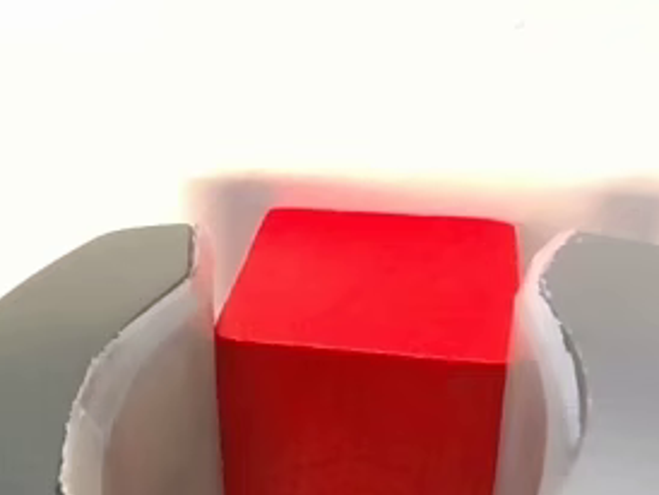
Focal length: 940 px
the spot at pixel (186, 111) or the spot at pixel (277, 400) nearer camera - The spot at pixel (277, 400).
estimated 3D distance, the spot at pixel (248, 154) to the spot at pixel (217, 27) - 21 millimetres.
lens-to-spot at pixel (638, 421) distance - 77 millimetres.
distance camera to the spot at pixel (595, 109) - 141 millimetres.
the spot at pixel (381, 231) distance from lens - 146 millimetres.
